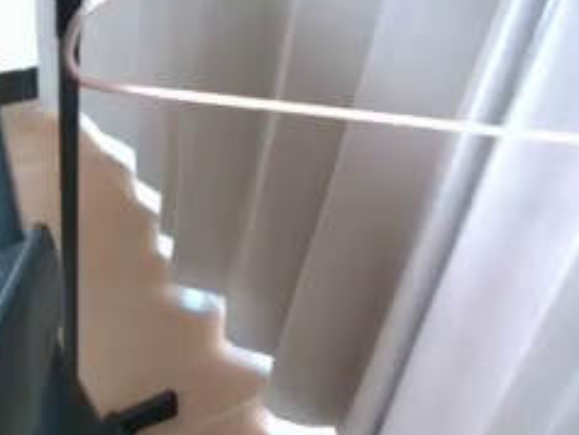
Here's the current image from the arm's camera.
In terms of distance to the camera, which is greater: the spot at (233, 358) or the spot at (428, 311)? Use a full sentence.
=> Measured from the camera, the farther of the spot at (233, 358) and the spot at (428, 311) is the spot at (233, 358).
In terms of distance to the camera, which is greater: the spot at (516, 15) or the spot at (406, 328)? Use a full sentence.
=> Measured from the camera, the farther of the spot at (516, 15) and the spot at (406, 328) is the spot at (406, 328).
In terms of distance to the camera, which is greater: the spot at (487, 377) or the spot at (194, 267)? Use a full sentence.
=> Measured from the camera, the farther of the spot at (487, 377) and the spot at (194, 267) is the spot at (194, 267).
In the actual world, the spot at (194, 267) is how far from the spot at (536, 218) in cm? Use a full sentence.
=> The spot at (194, 267) and the spot at (536, 218) are 88.6 cm apart.
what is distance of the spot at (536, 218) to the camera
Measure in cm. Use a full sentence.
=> The distance from the camera to the spot at (536, 218) comes out to 93.1 cm.
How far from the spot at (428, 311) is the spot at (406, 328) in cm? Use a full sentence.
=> The actual distance between the spot at (406, 328) and the spot at (428, 311) is close to 5.9 cm.
